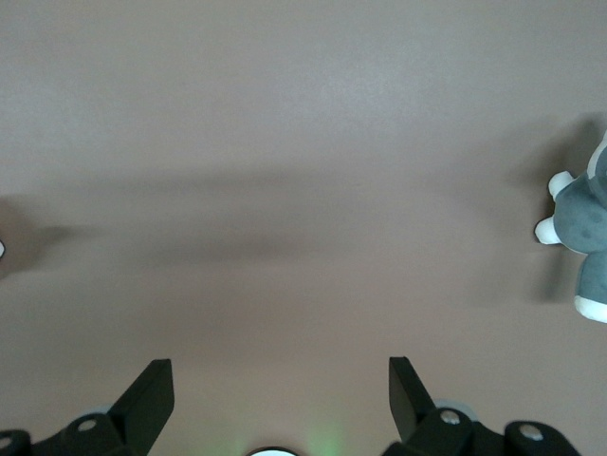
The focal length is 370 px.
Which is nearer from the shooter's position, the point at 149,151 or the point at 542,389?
the point at 149,151

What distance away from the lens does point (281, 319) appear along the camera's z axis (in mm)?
611

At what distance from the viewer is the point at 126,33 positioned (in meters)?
0.497

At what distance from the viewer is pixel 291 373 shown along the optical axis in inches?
25.16

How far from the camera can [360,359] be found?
2.071ft

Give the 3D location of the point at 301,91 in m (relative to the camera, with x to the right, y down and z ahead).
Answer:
(-0.007, -0.194, 0.516)

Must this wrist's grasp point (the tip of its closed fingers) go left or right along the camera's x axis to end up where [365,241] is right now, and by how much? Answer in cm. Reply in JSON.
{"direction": "right", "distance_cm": 10.4}

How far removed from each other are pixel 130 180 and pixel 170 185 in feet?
0.197

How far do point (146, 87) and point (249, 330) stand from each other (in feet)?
1.327

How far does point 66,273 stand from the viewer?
588 millimetres

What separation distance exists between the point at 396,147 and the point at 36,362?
2.305ft

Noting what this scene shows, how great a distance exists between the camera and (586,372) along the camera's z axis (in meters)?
0.637

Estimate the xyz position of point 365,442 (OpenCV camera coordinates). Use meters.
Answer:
(0.111, 0.396, 0.678)

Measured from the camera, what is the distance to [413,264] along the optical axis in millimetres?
585

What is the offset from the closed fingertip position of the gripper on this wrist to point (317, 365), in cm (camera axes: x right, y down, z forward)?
(3.1, 17.5, 47.1)

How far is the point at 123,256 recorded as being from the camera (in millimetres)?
582

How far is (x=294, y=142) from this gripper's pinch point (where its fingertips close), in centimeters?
41.5

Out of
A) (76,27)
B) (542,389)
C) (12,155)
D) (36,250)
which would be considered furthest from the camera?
(542,389)

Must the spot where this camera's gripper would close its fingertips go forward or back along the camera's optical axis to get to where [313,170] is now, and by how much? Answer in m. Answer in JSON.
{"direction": "forward", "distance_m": 0.382}

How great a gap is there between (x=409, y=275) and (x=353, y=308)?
0.347 ft

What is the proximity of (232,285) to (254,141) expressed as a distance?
9.11 inches

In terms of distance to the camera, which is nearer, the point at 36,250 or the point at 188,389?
the point at 36,250

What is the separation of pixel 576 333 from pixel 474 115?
1.360 ft

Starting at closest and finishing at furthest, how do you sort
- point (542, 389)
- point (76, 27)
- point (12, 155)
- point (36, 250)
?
1. point (76, 27)
2. point (12, 155)
3. point (36, 250)
4. point (542, 389)

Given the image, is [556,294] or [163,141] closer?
[163,141]

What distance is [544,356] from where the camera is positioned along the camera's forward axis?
2.064 feet

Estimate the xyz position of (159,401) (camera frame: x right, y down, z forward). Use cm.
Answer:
(-5.5, 6.4, 13.6)
